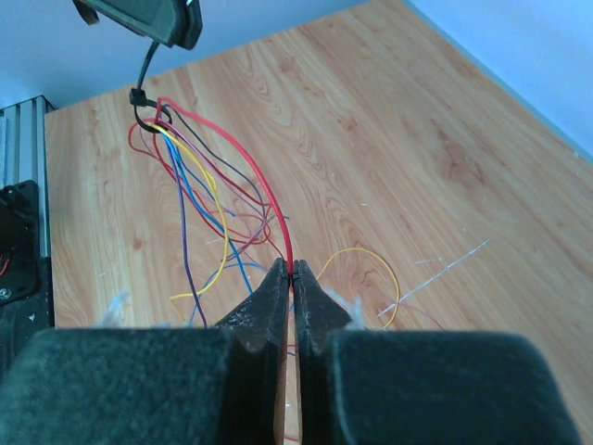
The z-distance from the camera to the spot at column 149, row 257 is 466 millimeters.
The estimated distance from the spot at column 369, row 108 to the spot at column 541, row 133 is 246 millimeters.
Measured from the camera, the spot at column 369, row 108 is 566 millimeters away.
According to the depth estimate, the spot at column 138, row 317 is 425 millimeters from the camera.
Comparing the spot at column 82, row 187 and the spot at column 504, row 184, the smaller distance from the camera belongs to the spot at column 504, row 184.
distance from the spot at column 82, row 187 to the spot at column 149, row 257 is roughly 181 millimeters
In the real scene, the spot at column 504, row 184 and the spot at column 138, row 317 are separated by 490 millimeters, point to point.
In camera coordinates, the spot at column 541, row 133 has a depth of 505 millimeters.
